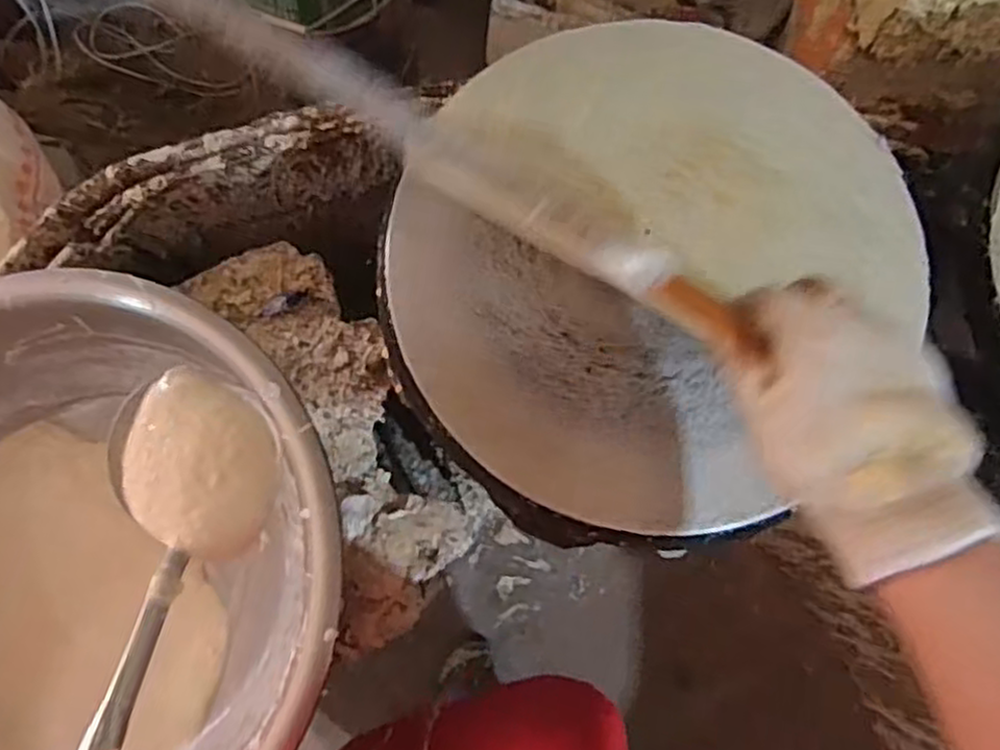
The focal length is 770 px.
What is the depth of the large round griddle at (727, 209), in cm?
55.6
